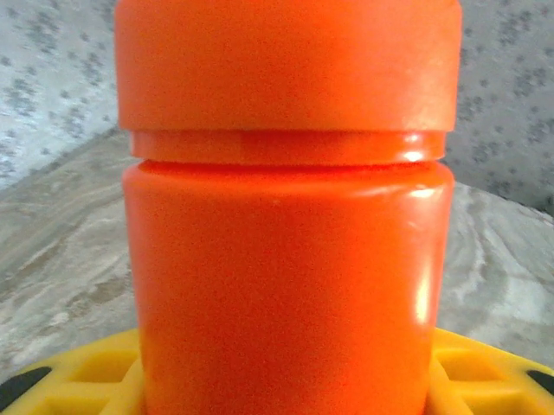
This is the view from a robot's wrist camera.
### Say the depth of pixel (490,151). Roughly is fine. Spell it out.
six hundred seven millimetres

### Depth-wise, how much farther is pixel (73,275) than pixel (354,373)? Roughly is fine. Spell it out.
three hundred twenty-one millimetres

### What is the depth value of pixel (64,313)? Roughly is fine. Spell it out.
three hundred thirty-nine millimetres

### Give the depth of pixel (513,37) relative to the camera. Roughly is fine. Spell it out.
four hundred ninety-eight millimetres

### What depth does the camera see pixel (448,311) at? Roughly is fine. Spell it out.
three hundred ninety-seven millimetres

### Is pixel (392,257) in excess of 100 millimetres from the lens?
no

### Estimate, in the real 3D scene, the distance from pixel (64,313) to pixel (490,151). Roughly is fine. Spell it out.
six hundred eighty-five millimetres

